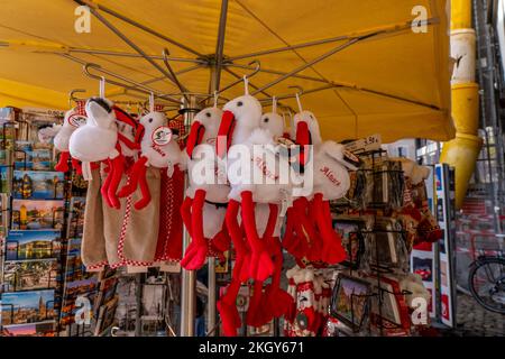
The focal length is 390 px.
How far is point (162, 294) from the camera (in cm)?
126.0
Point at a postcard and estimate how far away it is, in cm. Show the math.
Location: (33, 245)
Endpoints: (6, 246), (61, 242)
Size in the image = √((61 - 6)² + (246 - 242)²) = 55 px
Real size ≈ 14.0 cm
Depth = focal length · real size / size in the image = 390 · 14.0 / 55 = 99.3 cm
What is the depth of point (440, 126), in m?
1.421
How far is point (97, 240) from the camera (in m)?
0.853
